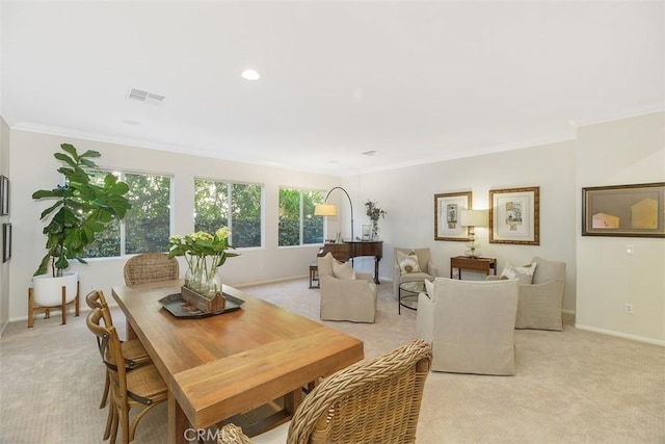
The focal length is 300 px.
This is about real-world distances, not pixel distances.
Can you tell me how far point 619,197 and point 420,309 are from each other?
9.05 ft

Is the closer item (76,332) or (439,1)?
(439,1)

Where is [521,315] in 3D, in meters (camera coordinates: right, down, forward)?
(2.37, 1.17, 3.80)

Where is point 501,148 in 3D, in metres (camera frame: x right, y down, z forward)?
(2.80, -1.22, 5.02)

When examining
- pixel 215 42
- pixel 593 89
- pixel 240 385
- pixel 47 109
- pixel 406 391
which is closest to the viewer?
pixel 406 391

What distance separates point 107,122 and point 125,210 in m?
1.17

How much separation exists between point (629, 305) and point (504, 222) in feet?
6.13

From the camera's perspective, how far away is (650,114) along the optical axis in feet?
11.0

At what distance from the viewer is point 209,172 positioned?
566 centimetres

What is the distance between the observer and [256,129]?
4219mm

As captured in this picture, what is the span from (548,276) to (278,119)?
13.0ft

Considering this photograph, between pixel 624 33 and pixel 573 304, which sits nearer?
pixel 624 33

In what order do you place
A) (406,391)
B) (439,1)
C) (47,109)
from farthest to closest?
(47,109)
(439,1)
(406,391)

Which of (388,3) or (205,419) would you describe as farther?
(388,3)

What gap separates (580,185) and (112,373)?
16.4ft

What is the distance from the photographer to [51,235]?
12.5 ft

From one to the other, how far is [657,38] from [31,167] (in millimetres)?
6652

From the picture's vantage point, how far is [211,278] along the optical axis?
6.68 feet

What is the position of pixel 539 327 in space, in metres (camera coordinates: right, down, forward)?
(2.57, 1.30, 3.74)

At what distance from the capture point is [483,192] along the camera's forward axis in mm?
5250

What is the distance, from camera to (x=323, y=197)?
299 inches

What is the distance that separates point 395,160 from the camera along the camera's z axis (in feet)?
20.7

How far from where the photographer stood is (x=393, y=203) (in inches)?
263
